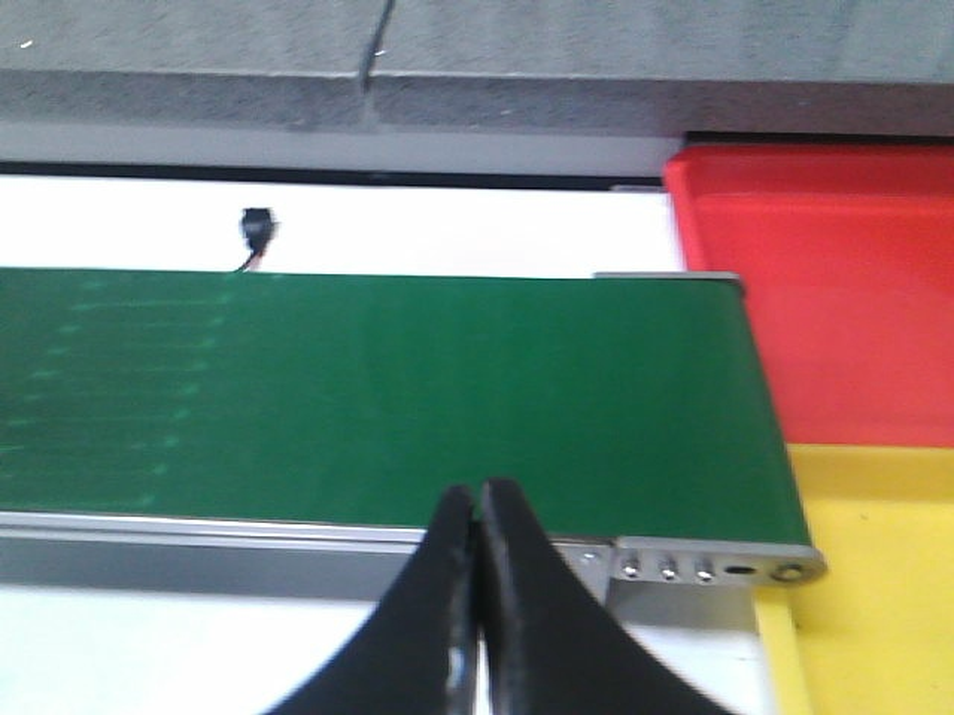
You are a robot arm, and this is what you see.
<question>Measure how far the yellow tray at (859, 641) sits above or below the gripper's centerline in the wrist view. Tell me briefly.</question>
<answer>17 centimetres down in the tool frame.</answer>
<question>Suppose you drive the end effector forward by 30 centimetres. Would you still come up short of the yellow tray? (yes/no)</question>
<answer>no</answer>
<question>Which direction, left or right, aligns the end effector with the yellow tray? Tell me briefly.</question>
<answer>Going by the photo, right.</answer>
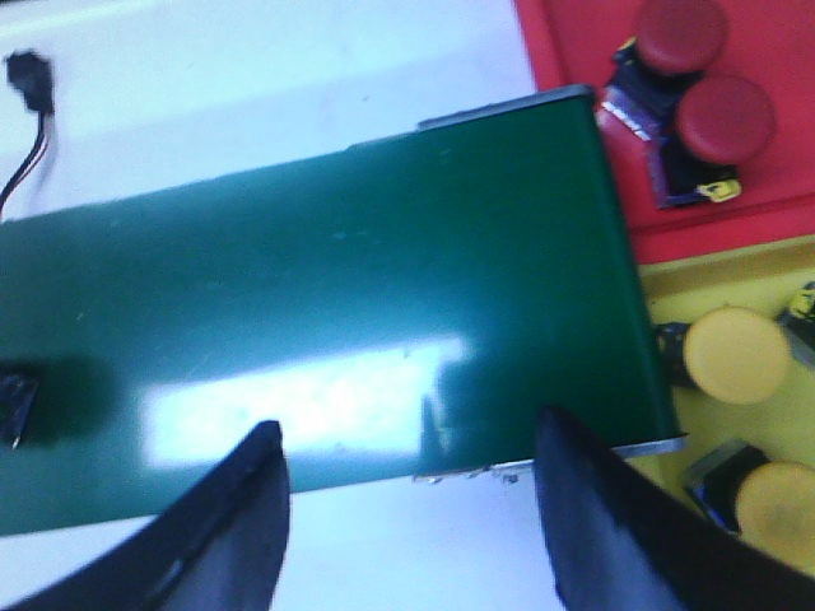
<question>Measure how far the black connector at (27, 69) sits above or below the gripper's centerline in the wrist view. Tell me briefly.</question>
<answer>6 centimetres up in the tool frame.</answer>
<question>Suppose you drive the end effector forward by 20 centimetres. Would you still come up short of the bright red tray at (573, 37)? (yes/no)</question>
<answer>yes</answer>
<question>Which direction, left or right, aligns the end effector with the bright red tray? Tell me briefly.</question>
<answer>Going by the photo, right.</answer>
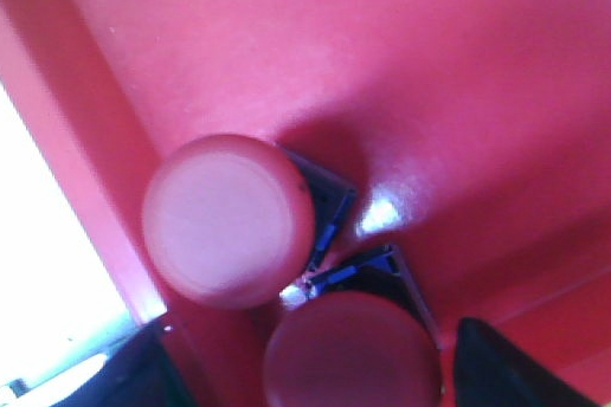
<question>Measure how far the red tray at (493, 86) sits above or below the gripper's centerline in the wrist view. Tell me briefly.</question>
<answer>4 centimetres up in the tool frame.</answer>
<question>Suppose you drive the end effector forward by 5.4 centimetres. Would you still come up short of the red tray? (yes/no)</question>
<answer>yes</answer>
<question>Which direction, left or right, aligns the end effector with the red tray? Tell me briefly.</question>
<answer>Going by the photo, right.</answer>
